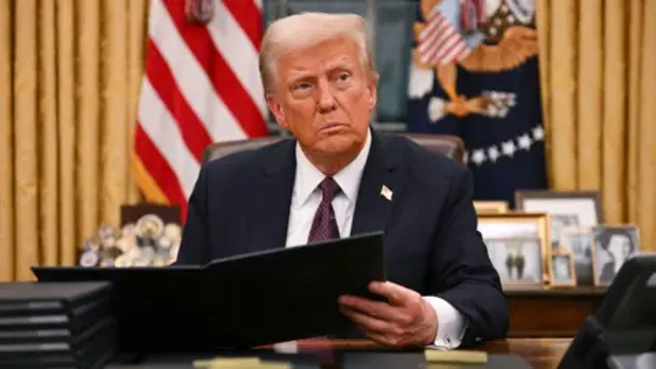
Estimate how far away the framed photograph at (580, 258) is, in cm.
650.4
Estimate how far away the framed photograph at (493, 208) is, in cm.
674.6
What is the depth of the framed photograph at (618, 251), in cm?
643.4
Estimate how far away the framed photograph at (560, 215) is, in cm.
688.3
